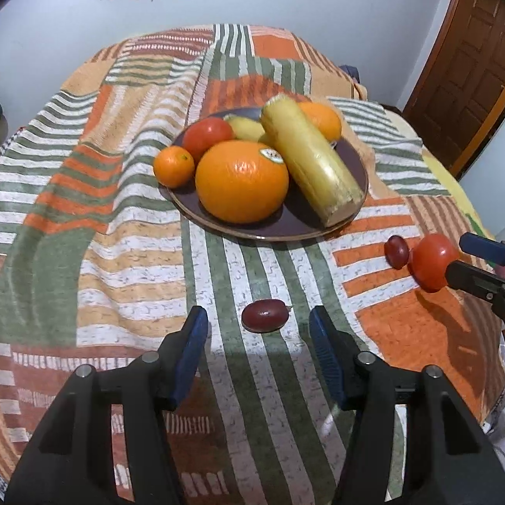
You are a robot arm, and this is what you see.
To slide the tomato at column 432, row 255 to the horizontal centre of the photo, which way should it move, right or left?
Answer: Left
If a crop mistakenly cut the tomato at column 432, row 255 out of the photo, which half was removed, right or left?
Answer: Right
